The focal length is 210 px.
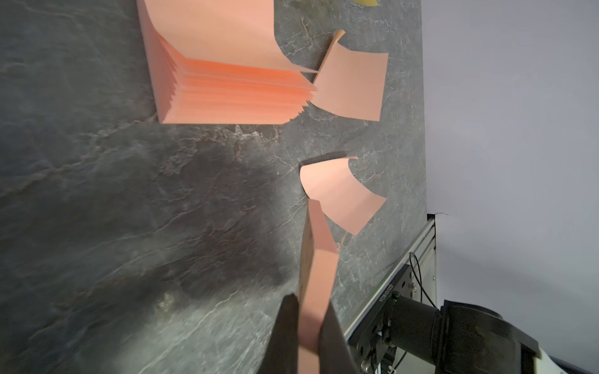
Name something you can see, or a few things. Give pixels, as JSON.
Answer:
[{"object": "salmon page", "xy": [319, 260]}]

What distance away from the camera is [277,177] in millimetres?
160

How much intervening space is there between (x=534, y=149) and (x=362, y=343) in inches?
17.67

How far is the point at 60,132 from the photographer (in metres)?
0.08

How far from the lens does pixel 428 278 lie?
49.1cm

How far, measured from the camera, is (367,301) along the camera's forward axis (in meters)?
0.27

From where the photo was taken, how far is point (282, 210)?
0.541 ft

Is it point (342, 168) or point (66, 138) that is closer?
point (66, 138)

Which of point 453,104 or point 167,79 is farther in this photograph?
point 453,104

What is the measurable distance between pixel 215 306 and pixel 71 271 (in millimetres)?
69

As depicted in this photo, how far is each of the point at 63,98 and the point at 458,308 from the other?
13.24 inches

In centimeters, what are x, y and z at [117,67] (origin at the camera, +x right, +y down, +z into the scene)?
(-8.0, -4.9, 9.3)

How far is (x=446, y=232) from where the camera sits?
519 mm

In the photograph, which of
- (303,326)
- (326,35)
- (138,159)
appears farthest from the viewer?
(326,35)

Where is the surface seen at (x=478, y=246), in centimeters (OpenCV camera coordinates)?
(40.7, 12.7, 48.8)

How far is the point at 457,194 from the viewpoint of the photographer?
48.2 centimetres

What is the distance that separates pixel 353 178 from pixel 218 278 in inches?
6.24

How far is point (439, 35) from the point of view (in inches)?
16.72
